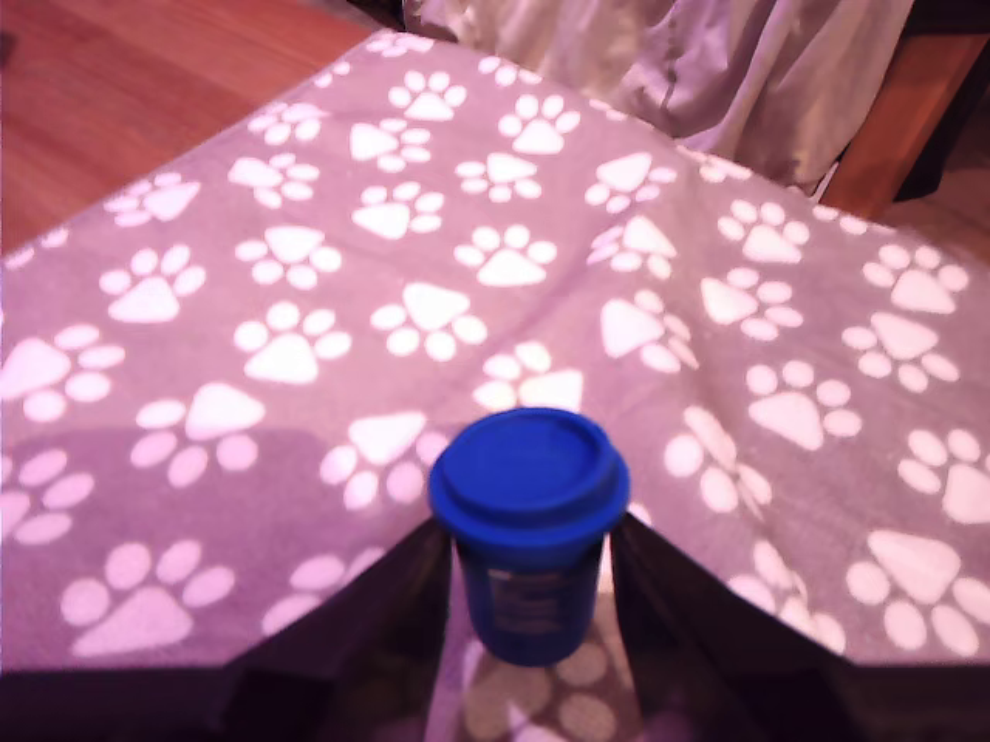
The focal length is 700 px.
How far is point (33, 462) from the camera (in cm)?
17.2
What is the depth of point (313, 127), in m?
0.279
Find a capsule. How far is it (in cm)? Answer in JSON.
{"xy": [531, 510], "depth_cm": 10.7}
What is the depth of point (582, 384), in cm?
19.6
